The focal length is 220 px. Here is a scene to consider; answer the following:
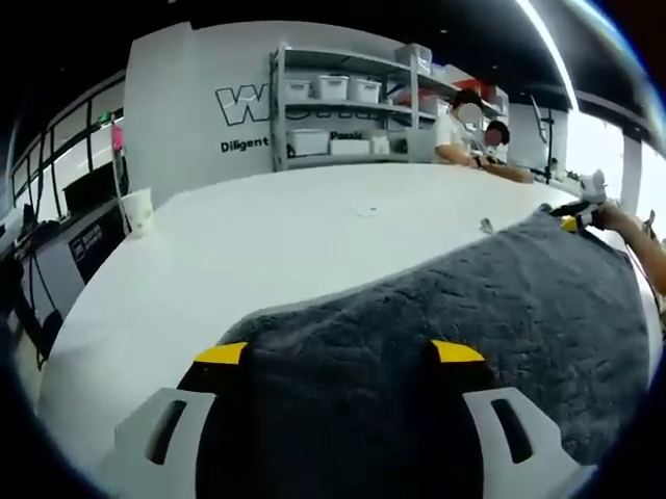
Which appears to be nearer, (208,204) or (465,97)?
(208,204)

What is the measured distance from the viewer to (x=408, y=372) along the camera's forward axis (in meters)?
0.085

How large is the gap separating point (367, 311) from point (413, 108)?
2668 millimetres

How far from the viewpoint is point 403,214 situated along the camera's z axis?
1.095 ft

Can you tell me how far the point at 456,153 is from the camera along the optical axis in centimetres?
120.8

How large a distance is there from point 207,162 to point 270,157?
0.717 m

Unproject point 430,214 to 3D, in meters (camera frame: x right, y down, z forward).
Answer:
(0.150, -0.057, 0.334)

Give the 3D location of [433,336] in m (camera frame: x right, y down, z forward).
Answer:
(0.050, 0.045, 0.102)

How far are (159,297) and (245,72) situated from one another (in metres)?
2.654

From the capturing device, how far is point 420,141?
154.6cm

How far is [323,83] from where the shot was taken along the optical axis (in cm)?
160.0

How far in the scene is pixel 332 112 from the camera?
2334 mm

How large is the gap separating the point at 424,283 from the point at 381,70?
291.8cm

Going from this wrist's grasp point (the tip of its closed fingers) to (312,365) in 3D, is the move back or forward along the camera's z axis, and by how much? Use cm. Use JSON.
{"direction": "back", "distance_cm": 3.4}

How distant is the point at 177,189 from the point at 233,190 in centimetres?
198.3

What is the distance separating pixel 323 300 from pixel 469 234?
227 mm

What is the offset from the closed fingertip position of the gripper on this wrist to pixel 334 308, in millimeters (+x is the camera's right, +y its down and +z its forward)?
(1, -17, -1)

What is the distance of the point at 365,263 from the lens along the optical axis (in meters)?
0.210

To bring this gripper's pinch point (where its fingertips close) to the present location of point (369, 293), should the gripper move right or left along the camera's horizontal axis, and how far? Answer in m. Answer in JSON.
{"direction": "right", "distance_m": 0.022}

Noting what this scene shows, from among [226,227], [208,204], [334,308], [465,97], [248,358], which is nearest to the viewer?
[248,358]

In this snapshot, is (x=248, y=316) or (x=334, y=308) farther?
(x=248, y=316)

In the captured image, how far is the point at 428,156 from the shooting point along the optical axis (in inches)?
62.19

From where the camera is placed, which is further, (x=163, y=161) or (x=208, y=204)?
(x=163, y=161)

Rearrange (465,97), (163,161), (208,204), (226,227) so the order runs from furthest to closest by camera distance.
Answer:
(163,161) → (465,97) → (208,204) → (226,227)

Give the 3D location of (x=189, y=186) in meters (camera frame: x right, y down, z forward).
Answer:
(-1.601, -0.681, 1.932)

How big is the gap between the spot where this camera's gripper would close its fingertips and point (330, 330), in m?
0.018

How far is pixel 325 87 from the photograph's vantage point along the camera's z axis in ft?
5.349
